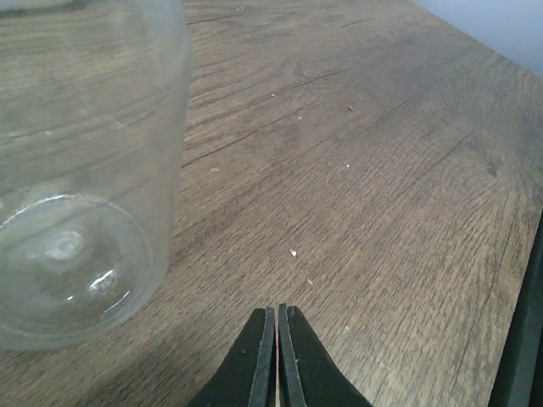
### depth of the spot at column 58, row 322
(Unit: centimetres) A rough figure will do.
12 cm

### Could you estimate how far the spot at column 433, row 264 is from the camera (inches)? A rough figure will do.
7 in

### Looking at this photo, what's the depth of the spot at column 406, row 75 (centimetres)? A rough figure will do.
33 cm

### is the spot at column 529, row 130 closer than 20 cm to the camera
nope

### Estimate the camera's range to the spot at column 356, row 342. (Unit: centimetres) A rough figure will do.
14 cm

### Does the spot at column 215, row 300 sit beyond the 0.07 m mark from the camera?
yep

